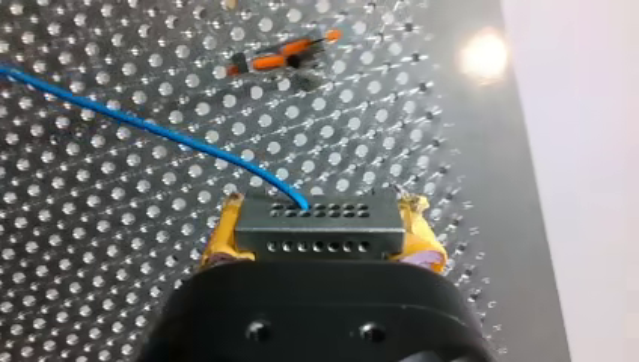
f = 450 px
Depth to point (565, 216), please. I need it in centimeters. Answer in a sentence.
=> From where the picture was taken, point (565, 216) is about 33.3 centimeters away.
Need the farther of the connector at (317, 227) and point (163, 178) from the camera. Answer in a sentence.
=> From the camera's viewpoint, the farther of the connector at (317, 227) and point (163, 178) is point (163, 178).
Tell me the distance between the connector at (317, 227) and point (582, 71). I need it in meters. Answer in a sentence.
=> The straight-line distance between the connector at (317, 227) and point (582, 71) is 0.284 meters.
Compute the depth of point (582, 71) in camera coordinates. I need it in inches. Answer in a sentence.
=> Looking through the camera, point (582, 71) is about 12.3 inches away.
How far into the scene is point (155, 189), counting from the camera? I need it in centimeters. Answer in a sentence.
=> From where the picture was taken, point (155, 189) is about 33.4 centimeters away.
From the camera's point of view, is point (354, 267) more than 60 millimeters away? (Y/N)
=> Y
